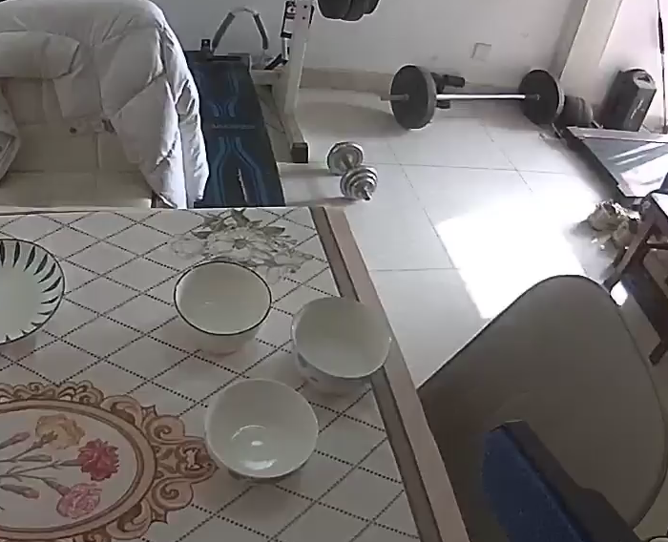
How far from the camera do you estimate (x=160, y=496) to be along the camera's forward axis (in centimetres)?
55.6

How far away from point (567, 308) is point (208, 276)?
0.485 metres

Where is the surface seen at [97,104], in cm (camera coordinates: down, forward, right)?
(-37.9, 121.9, -52.5)

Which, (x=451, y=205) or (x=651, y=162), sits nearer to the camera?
(x=451, y=205)

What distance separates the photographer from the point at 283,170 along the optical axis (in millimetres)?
2190

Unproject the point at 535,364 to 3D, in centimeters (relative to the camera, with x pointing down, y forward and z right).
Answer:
(13.0, 79.6, 28.8)

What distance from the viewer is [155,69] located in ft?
3.896

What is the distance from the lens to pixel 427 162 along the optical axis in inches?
96.74

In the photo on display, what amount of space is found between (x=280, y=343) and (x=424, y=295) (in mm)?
1219

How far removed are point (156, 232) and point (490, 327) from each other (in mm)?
518

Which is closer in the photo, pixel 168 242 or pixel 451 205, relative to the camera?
pixel 168 242

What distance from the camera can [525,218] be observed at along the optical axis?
232.6 cm

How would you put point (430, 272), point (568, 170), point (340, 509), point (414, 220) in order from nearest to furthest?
point (340, 509), point (430, 272), point (414, 220), point (568, 170)

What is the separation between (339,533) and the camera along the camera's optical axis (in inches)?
22.55

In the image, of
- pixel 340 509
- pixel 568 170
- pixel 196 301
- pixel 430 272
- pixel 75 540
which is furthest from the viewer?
pixel 568 170

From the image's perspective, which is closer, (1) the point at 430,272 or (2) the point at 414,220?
(1) the point at 430,272

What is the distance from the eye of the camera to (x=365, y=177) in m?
2.105

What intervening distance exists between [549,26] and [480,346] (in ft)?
8.222

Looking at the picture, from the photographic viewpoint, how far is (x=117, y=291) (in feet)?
2.395

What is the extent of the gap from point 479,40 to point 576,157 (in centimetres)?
76.5

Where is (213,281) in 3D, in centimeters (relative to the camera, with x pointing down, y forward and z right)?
(1.3, 73.1, -15.1)

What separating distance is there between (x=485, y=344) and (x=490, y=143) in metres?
2.012

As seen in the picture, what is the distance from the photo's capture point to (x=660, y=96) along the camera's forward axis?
3.149 m
